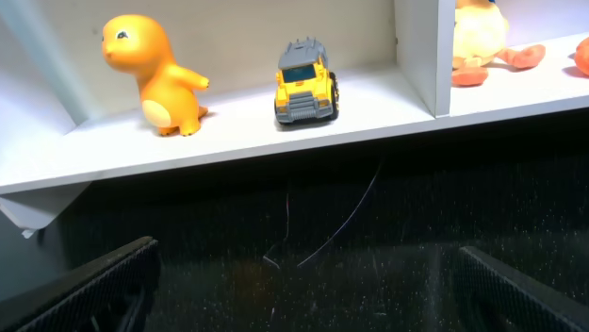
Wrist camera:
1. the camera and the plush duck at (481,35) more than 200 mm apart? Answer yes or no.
Yes
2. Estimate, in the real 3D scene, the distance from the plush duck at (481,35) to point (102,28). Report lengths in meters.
0.50 m
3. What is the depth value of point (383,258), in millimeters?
273 mm
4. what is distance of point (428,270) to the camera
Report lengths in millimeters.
254 mm
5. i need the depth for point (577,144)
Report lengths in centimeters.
34 cm
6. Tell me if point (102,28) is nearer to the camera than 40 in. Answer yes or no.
Yes
